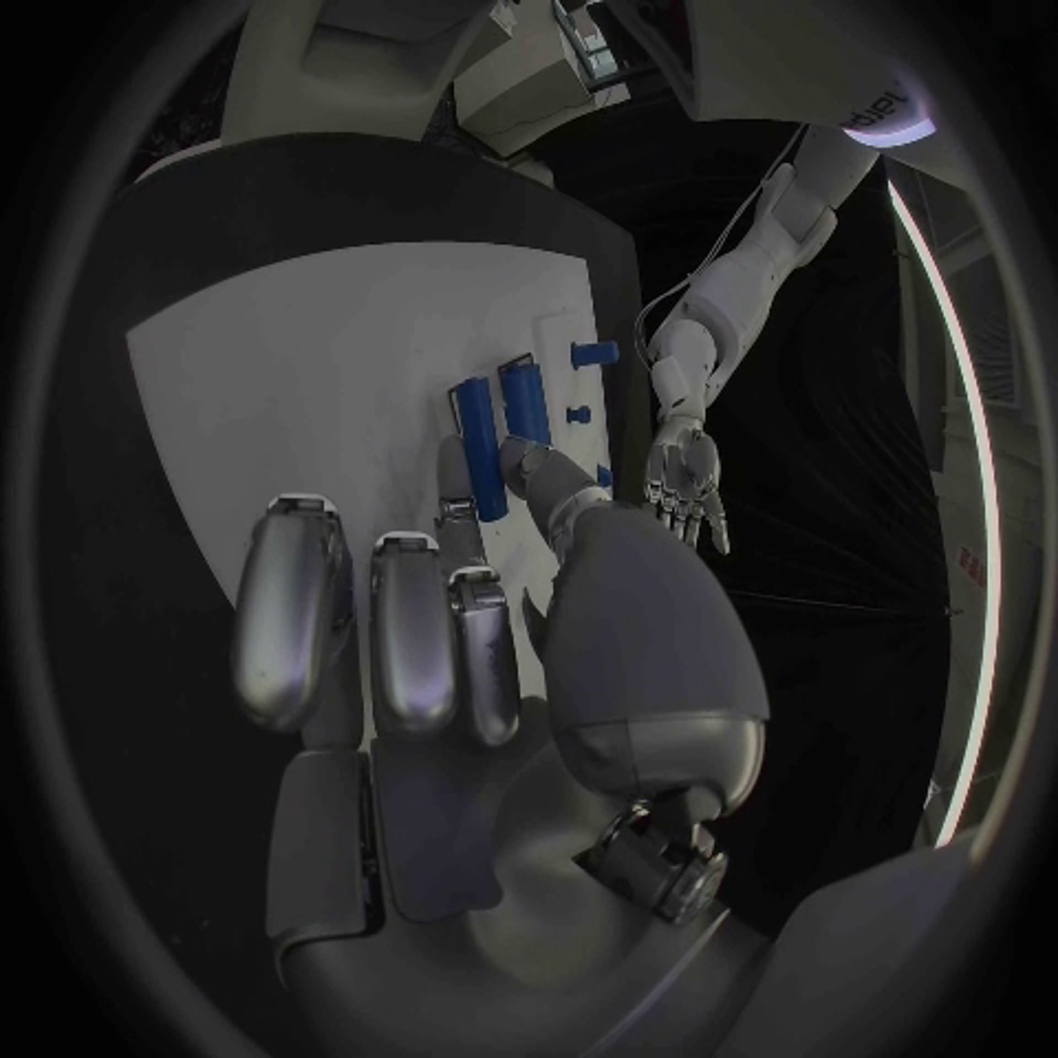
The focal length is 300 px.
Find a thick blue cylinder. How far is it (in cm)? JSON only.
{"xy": [523, 386], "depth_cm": 16.5}
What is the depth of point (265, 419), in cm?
8.1
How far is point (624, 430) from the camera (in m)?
0.458
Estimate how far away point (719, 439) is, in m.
0.870
